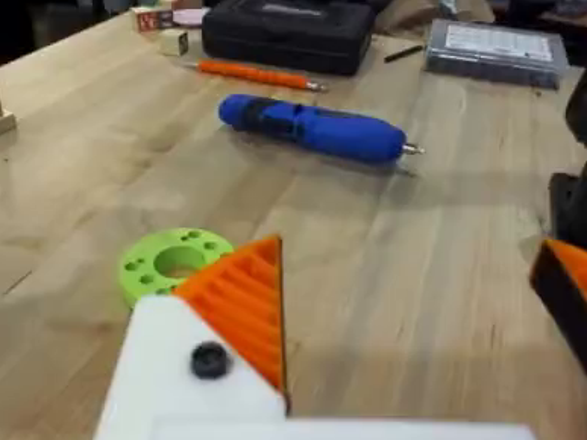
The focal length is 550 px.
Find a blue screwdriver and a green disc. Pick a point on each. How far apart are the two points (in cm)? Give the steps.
Blue screwdriver: pixel (355, 137), depth ~ 55.3 cm
Green disc: pixel (173, 252), depth ~ 41.6 cm
Difference across the image ~ 19.0 cm
Depth difference = 55.3 - 41.6 = 13.7 cm
Distance = sqrt(difference across the image**2 + depth difference**2) = sqrt(19.0**2 + 13.7**2) = 23.4 cm
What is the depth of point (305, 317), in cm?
39.2
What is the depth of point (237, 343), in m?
0.14
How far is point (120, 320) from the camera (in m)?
0.38
